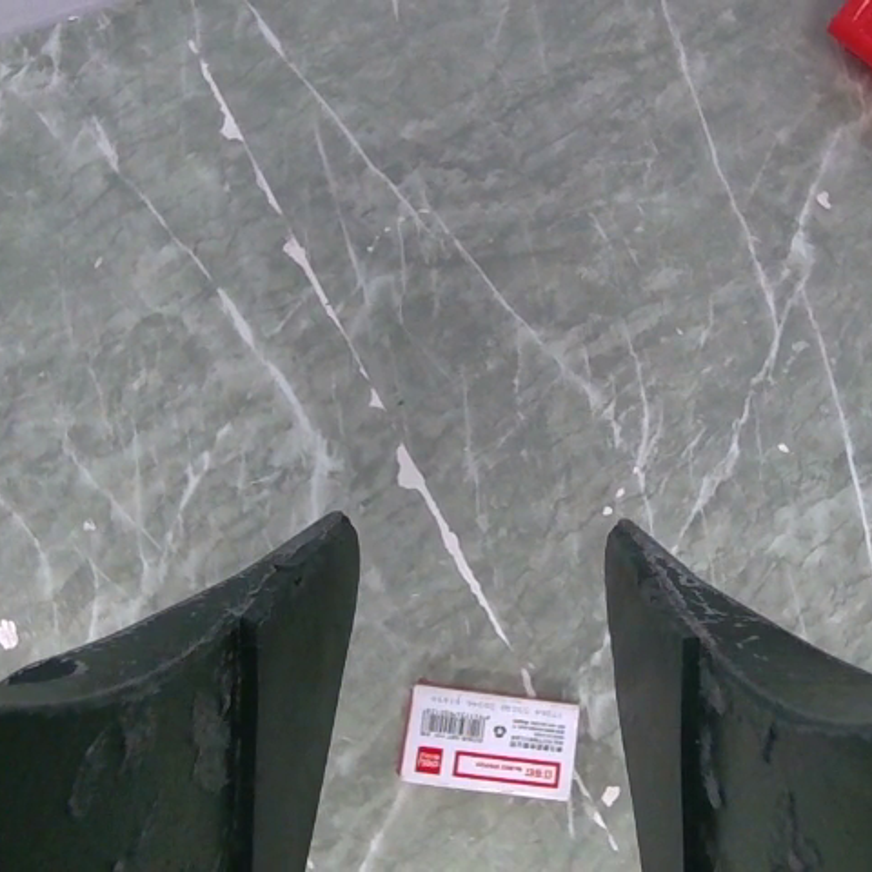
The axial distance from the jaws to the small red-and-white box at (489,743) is 0.9 inches.
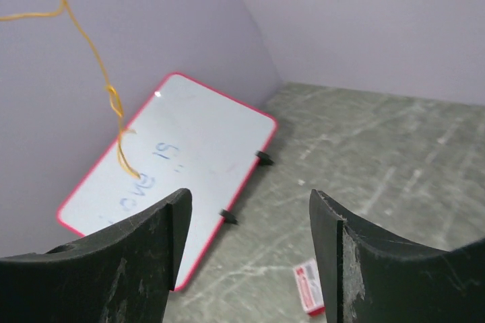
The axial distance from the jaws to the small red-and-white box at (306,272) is 2.7 inches.
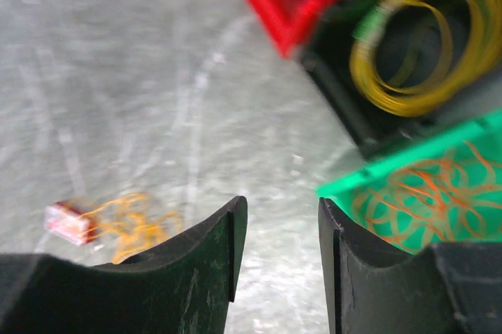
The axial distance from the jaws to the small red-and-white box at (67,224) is 4.8 inches.
